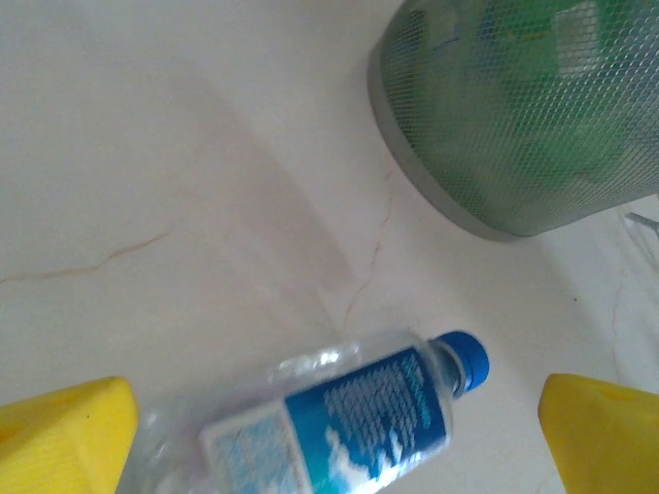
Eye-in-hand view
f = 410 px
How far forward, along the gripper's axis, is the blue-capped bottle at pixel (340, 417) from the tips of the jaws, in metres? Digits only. 0.031
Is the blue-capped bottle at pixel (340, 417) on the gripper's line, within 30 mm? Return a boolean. False
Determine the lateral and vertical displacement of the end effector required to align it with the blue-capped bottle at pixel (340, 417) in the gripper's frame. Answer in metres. right 0.002, down 0.042
